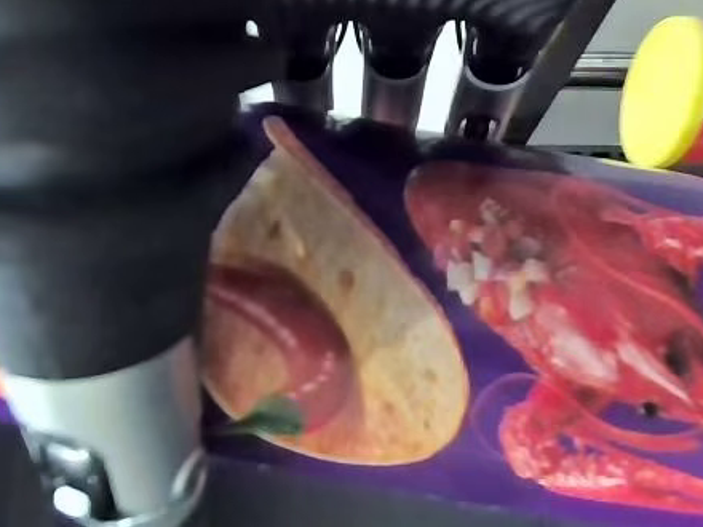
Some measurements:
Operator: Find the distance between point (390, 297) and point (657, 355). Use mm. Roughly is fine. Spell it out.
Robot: Forty-seven millimetres.
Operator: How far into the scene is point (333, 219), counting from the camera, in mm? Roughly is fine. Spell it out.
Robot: Eighty-five millimetres.
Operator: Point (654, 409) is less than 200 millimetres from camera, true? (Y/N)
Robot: Y.
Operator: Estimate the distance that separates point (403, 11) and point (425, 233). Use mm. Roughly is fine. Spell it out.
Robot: Thirty-six millimetres.
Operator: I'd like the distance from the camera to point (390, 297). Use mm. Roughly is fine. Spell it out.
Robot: Eighty-six millimetres.
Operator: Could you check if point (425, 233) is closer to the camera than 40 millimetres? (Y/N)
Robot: N.
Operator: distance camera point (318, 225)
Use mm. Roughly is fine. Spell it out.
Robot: Eighty-five millimetres.
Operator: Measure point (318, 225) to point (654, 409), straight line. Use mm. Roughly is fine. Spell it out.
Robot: Sixty-eight millimetres.
